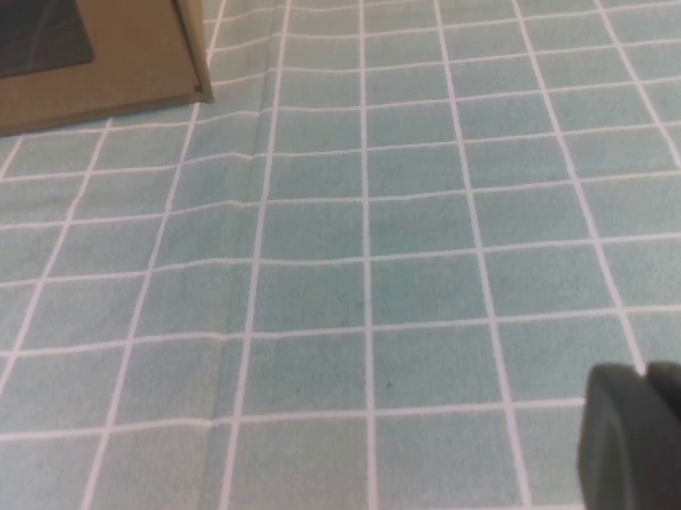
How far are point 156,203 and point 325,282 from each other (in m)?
0.103

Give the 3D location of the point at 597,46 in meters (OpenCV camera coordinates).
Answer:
(0.140, -0.114, 0.411)

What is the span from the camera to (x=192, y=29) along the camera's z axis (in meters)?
0.390

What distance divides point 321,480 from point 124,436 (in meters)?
0.074

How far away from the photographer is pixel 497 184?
336 mm

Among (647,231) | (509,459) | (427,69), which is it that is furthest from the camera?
(427,69)

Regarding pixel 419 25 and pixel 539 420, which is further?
pixel 419 25

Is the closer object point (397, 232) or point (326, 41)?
point (397, 232)

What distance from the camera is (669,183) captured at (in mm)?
323

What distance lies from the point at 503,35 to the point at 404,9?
0.070 metres

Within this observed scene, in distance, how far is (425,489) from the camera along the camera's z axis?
233 mm

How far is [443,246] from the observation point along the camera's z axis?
1.023ft

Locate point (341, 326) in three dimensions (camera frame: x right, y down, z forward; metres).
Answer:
(0.000, 0.028, 0.286)

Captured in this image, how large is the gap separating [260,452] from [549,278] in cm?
12.9

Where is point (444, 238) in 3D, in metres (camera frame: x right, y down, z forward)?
(0.044, -0.007, 0.315)

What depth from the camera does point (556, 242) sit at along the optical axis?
0.998ft

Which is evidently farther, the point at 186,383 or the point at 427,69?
the point at 427,69

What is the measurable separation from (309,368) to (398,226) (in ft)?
0.272

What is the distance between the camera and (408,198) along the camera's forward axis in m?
0.337

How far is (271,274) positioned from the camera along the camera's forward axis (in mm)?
311

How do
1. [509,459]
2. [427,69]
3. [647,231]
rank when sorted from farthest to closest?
1. [427,69]
2. [647,231]
3. [509,459]

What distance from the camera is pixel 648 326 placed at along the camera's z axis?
0.879 ft

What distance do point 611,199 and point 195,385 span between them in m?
0.189
